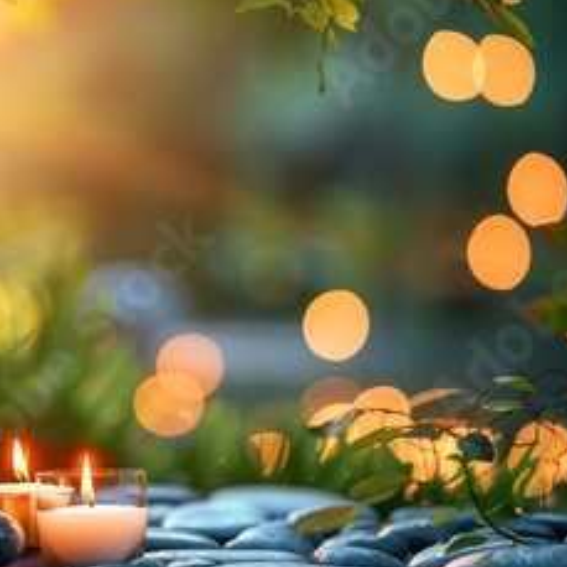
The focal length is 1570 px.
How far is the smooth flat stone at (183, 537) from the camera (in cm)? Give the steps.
Opposite edges: (145, 544), (220, 544)
Physical size ≈ 12.6 cm
Size in the image = 220 - 145 = 75 px
Distance = focal length × physical size / size in the image = 1570 × 12.6 / 75 = 263.8 cm
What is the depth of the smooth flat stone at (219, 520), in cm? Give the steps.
Opposite edges: (162, 520), (264, 520)
Physical size ≈ 18.8 cm
Size in the image = 264 - 162 = 102 px
Distance = focal length × physical size / size in the image = 1570 × 18.8 / 102 = 289.4 cm
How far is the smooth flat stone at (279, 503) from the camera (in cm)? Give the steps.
Opposite edges: (209, 498), (348, 498)
Physical size ≈ 29.0 cm
Size in the image = 348 - 209 = 139 px
Distance = focal length × physical size / size in the image = 1570 × 29.0 / 139 = 327.6 cm
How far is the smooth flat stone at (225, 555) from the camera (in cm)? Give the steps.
Opposite edges: (143, 555), (304, 556)
Physical size ≈ 24.7 cm
Size in the image = √((304 - 143)² + (556 - 555)²) = 161 px
Distance = focal length × physical size / size in the image = 1570 × 24.7 / 161 = 240.9 cm
